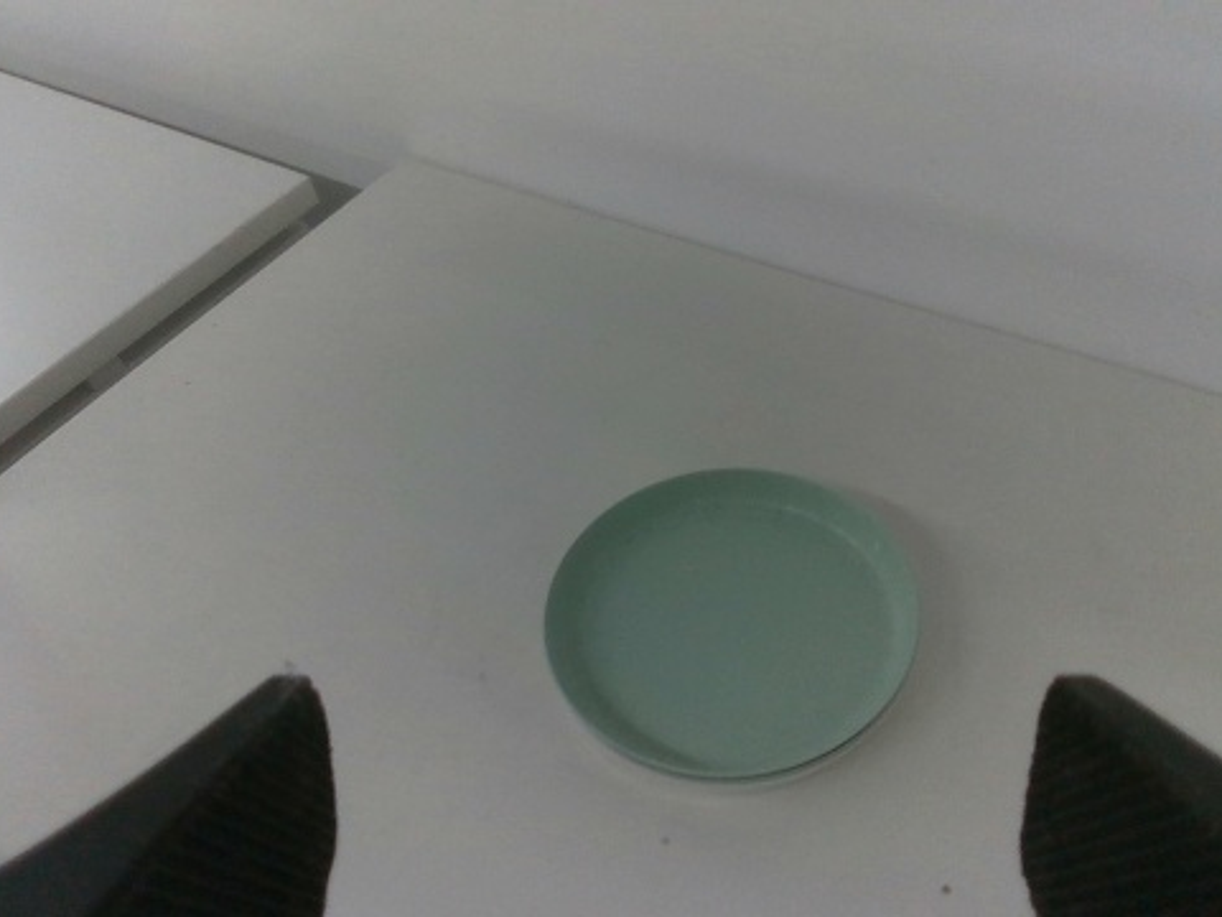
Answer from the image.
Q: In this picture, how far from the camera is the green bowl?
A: approximately 59.7 cm
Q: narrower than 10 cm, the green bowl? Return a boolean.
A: false
